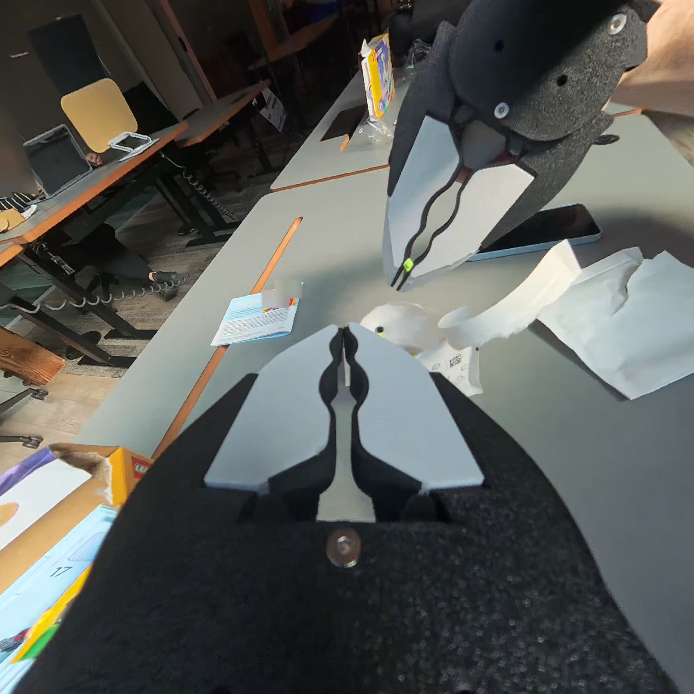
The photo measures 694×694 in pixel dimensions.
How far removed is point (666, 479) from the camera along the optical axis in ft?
0.64

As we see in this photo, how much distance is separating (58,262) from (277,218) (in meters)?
2.13

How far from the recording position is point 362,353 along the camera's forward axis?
105mm

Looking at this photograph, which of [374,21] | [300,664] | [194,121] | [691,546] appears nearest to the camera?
[300,664]

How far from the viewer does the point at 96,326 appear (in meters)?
2.17

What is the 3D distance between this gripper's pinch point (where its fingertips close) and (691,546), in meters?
0.25

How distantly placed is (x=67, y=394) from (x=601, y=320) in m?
2.40

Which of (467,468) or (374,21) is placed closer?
(467,468)

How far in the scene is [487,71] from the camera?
5.00 inches

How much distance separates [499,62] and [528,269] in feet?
0.88

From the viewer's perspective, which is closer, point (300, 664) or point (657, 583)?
point (300, 664)

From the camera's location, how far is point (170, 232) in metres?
2.92

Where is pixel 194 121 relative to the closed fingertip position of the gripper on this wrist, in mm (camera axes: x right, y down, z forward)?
(-1203, -1766, 2149)

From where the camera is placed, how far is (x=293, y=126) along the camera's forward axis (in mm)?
3649

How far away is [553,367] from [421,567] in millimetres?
281

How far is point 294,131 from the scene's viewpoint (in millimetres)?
3674

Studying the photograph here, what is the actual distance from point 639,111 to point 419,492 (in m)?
0.75

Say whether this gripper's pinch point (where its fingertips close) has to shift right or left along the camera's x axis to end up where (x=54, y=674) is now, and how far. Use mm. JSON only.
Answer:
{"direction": "left", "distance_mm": 40}

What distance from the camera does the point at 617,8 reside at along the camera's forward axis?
0.11 metres

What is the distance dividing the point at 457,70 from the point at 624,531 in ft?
0.92

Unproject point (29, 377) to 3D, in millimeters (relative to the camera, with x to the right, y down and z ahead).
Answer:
(-1949, 185, 1785)

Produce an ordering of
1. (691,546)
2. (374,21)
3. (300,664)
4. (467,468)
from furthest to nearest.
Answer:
(374,21) → (691,546) → (467,468) → (300,664)

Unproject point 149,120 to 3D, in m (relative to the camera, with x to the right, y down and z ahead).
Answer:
(-1.811, -2.076, 2.664)

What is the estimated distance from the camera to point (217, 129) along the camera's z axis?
2177 mm

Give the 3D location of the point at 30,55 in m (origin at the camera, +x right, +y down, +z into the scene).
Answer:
(-3.007, -2.774, 2.767)

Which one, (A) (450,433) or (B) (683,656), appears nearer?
(A) (450,433)

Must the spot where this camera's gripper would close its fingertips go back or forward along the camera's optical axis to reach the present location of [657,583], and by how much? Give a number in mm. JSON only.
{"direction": "forward", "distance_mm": 26}
